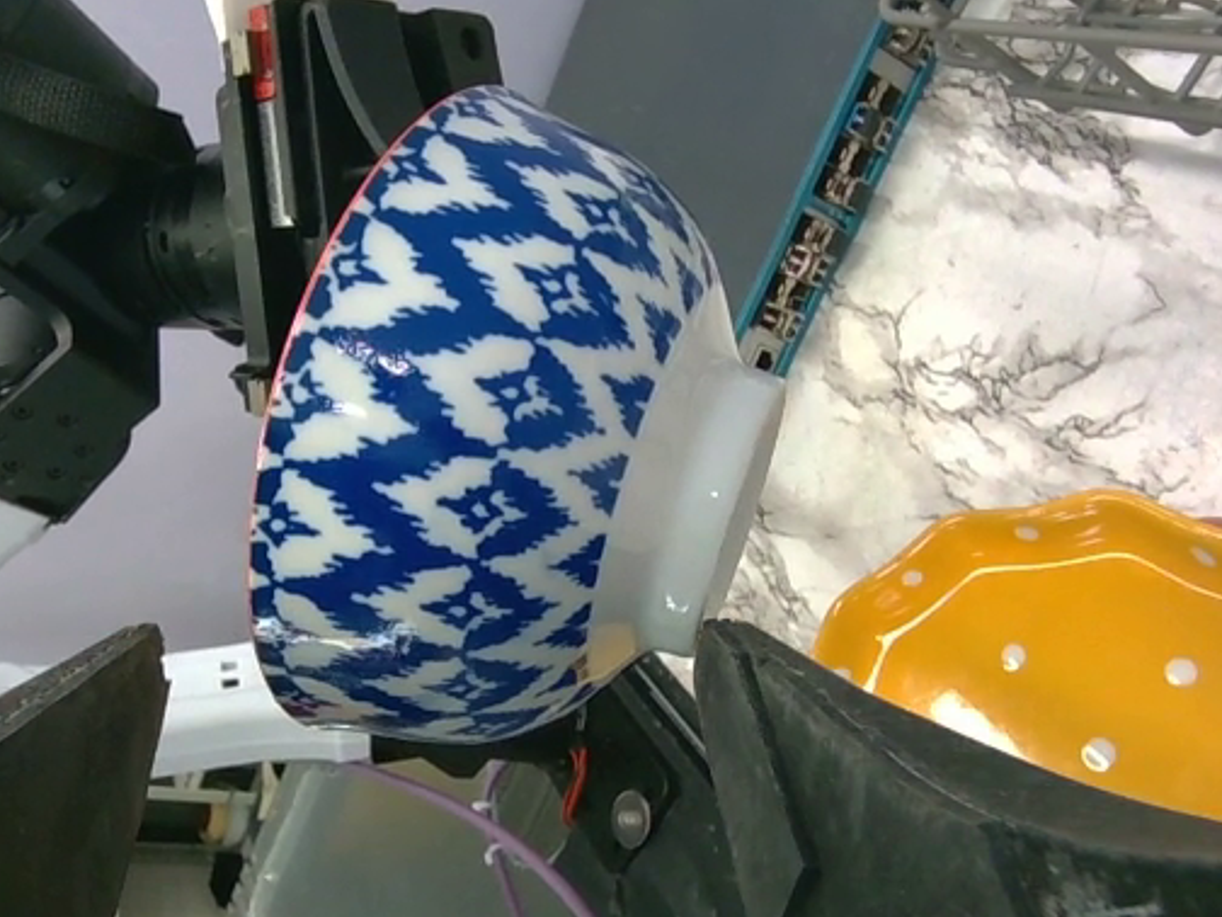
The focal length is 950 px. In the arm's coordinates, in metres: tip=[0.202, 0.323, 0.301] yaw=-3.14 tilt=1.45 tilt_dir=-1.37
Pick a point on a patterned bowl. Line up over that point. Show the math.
Patterned bowl: pixel (517, 440)
Going straight down, the gripper lands at: (435, 645)
Offset right in the image ≈ 0.039 m
Offset up in the image ≈ 0.013 m
Image right, in the arm's axes = (cos(yaw), sin(yaw)) = (cos(-3.14), sin(-3.14)) = (-1.000, -0.002)
Image up, in the arm's axes = (-sin(yaw), cos(yaw)) = (0.002, -1.000)
Move = offset right · image right + offset up · image up = 0.039 · (-1.000, -0.002) + 0.013 · (0.002, -1.000) = (-0.039, -0.013) m
Target = tip + move = (0.202, 0.323) + (-0.039, -0.013) = (0.163, 0.310) m
Distance to move = √((-0.039)² + (-0.013)²) = 0.041 m
Lined up before the move (within 0.02 m)? 0.041 ≥ 0.02, so no
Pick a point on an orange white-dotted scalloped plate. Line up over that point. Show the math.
Orange white-dotted scalloped plate: pixel (1065, 634)
Going straight down, the gripper lands at: (435, 645)
Offset right in the image ≈ -0.015 m (measured parallel to the ground, though from here the point appears right of the landing spot)
Offset up in the image ≈ 0.049 m
Image right, in the arm's axes = (cos(yaw), sin(yaw)) = (cos(-3.14), sin(-3.14)) = (-1.000, -0.002)
Image up, in the arm's axes = (-sin(yaw), cos(yaw)) = (0.002, -1.000)
Move = offset right · image right + offset up · image up = -0.015 · (-1.000, -0.002) + 0.049 · (0.002, -1.000) = (0.015, -0.049) m
Target = tip + move = (0.202, 0.323) + (0.015, -0.049) = (0.217, 0.274) m
Distance to move = √(0.015² + (-0.049)²) = 0.051 m
Lined up before the move (within 0.02 m)? 0.051 ≥ 0.02, so no
